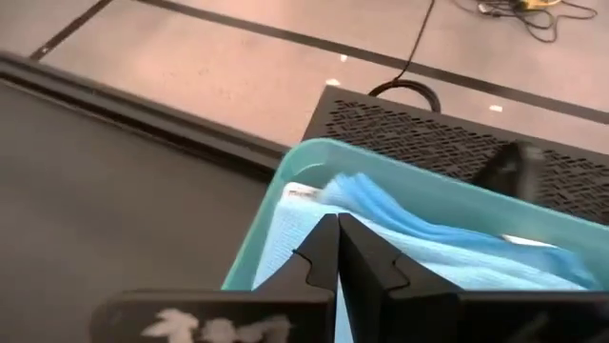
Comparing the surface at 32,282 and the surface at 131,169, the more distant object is the surface at 131,169.
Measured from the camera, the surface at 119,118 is 0.24 meters away.
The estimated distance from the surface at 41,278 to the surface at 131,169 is 0.08 meters.
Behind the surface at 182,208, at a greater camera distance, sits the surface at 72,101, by 0.03 meters.
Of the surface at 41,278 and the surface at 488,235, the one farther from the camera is the surface at 41,278.
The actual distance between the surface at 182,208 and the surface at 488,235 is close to 0.18 meters.
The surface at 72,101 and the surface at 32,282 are 0.14 meters apart.
